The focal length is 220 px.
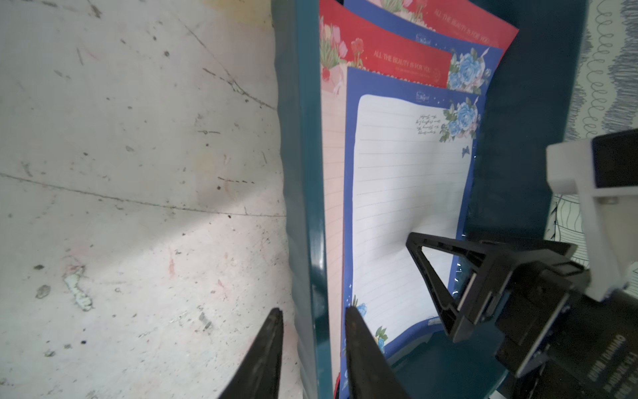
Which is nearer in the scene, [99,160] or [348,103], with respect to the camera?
[99,160]

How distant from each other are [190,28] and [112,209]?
9.2 cm

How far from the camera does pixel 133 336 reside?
0.406 ft

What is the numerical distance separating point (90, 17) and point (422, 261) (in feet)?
0.793

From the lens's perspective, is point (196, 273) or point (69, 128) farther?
point (196, 273)

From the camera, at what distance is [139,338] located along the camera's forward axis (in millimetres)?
125

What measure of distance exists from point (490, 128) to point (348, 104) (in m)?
0.172

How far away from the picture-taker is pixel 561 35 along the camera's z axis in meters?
0.176

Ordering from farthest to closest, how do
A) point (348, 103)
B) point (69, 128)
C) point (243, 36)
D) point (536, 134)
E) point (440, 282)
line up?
point (536, 134) > point (440, 282) > point (348, 103) > point (243, 36) > point (69, 128)

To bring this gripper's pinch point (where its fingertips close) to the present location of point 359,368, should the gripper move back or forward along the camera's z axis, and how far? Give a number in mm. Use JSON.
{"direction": "back", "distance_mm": 27}

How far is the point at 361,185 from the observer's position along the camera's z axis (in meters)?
0.168

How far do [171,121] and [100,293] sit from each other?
0.089 metres

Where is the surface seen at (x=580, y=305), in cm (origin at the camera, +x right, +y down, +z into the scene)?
(15.5, 6.1, 13.0)

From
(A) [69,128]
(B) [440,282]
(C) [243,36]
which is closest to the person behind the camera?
(A) [69,128]

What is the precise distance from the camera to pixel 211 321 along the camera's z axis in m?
0.143

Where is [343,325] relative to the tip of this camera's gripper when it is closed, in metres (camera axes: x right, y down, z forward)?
(0.024, 0.050, 0.087)

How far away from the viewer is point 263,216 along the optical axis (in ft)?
0.484

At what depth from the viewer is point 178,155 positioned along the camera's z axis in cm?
11.9

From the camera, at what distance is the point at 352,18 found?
5.48 inches

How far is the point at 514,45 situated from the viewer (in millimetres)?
199

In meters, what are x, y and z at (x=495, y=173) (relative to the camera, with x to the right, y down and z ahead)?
(0.183, -0.019, 0.226)

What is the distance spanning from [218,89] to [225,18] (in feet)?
0.111

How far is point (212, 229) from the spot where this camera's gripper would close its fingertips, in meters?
0.079

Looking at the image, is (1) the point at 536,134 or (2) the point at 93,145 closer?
(2) the point at 93,145

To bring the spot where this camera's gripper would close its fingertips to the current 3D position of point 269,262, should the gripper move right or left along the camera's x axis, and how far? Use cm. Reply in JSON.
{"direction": "left", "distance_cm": 3.2}

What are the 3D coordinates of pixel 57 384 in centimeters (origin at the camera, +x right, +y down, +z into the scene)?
(-12.8, 9.0, 11.2)

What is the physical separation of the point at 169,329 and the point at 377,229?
155mm
